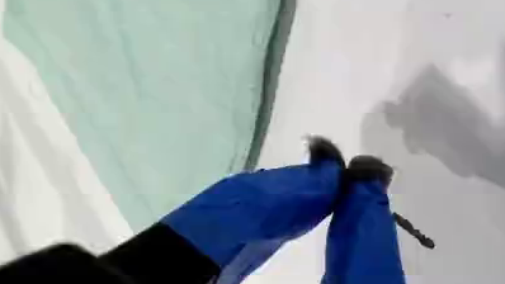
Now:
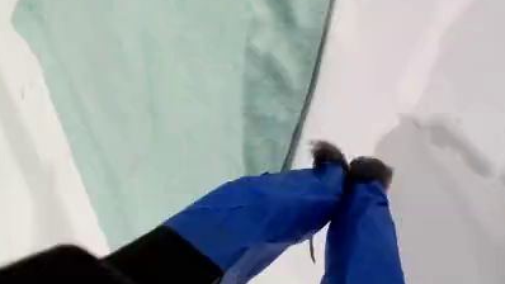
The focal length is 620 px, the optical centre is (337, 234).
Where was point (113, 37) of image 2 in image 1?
[88, 5]
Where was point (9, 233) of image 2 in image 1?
[44, 231]
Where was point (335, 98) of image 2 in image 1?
[301, 13]
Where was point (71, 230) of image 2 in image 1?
[94, 215]
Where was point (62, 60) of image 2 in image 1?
[51, 42]
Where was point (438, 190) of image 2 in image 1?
[418, 88]
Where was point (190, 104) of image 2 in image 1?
[166, 55]
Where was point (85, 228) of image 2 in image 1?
[105, 211]
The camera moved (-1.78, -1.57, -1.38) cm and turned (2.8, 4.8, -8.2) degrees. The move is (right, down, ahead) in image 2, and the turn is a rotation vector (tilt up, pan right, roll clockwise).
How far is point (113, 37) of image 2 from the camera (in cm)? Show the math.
Match in image 1: (88, 5)
Lens distortion: small
Without the rotation = (88, 5) rotated by (-2.8, -4.8, 8.2) degrees = (65, -6)
Shift in x = 65 − 113 = -48 px
Pixels from centre = 65 − 337 = -272 px
Depth = (focal length × move right − pixels from centre × move ahead) ÷ shift = (620 × (-1.78) − (-272) × (-1.38)) ÷ (-48) = (-1103.6 − 375.36) ÷ (-48) = -1478.96 ÷ (-48) = 30.8 cm
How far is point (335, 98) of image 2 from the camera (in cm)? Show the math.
Match in image 1: (301, 13)
Lens distortion: small
Without the rotation = (301, 13) rotated by (-2.8, -4.8, 8.2) degrees = (279, 39)
Shift in y = 39 − 98 = -59 px
Pixels from centre = 39 − 234 = -195 px
Depth = (focal length × move down − pixels from centre × move ahead) ÷ shift = (620 × (-1.57) − (-195) × (-1.38)) ÷ (-59) = (-973.4 − 269.1) ÷ (-59) = -1242.5 ÷ (-59) = 21.1 cm
